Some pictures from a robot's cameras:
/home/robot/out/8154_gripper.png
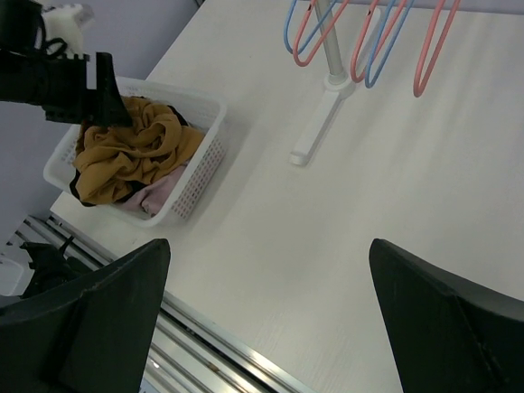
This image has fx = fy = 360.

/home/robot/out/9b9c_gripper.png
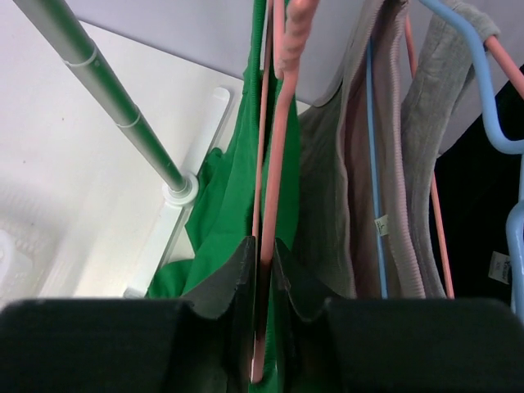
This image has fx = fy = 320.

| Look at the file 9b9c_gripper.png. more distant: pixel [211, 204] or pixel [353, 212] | pixel [211, 204] |
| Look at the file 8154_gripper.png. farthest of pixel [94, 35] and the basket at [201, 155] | pixel [94, 35] |
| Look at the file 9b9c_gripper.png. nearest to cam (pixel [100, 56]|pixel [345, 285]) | pixel [100, 56] |
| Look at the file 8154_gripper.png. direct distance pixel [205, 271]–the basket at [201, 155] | 19.5 centimeters |
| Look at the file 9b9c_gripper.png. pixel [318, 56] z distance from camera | 44.3 centimeters |
